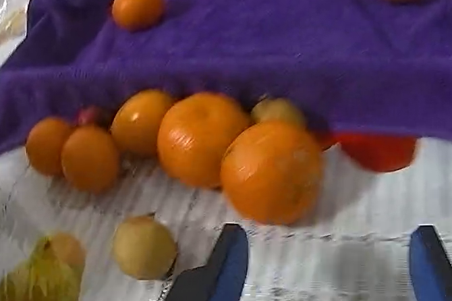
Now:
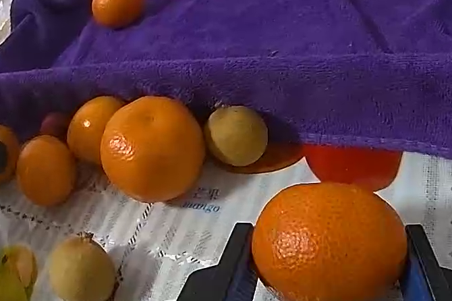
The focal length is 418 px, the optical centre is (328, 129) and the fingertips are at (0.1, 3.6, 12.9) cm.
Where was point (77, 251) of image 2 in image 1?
[143, 227]
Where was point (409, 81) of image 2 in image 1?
[420, 80]
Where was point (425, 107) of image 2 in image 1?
[434, 101]
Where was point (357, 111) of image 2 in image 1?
[379, 104]
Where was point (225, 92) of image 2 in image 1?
[268, 88]
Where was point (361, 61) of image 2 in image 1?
[378, 63]
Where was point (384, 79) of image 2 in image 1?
[399, 79]
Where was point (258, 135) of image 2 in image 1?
[298, 125]
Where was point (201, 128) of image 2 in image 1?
[249, 120]
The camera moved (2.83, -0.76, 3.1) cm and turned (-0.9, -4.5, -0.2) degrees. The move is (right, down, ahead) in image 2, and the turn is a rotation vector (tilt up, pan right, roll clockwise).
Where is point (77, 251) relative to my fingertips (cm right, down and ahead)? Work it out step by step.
In image 1: (143, 227)
Lens distortion: too large to triangulate
Estimated depth: about 12.5 cm
Right of the camera: about -9.0 cm
Down from the camera: about 4.4 cm
From the fingertips = (right, down, depth) - fingertips = (-9.0, 4.4, 12.5) - (0.1, 3.6, 12.9) = (-9.1, 0.8, -0.4) cm
Is that point where the fingertips would close? no
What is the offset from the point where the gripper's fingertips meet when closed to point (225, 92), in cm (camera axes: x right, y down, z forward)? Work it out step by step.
In image 1: (268, 88)
Lens distortion: small
Corrected for the turn = (268, 88) rotated by (0.9, 4.5, 0.2) degrees = (301, 82)
Parallax in x = 301 - 225 = 76 px
Pixels from centre = 301 - 328 = -27 px
Depth = (focal length * move right - pixels from centre * move ahead) / parallax = (418 * 2.83 - (-27) * 3.1) / 76 = (1182.94 - (-83.7)) / 76 = 1266.64 / 76 = 16.7 cm
Right of the camera = (x - centre x) * depth / focal length = (225 - 328) * 16.7 / 418 = -4.1 cm
Down from the camera = (y - centre y) * depth / focal length = (92 - 129) * 16.7 / 418 = -1.5 cm
From the fingertips = (right, down, depth) - fingertips = (-4.1, -1.5, 16.7) - (0.1, 3.6, 12.9) = (-4.2, -5.1, 3.8) cm
Is that point where the fingertips would close? no
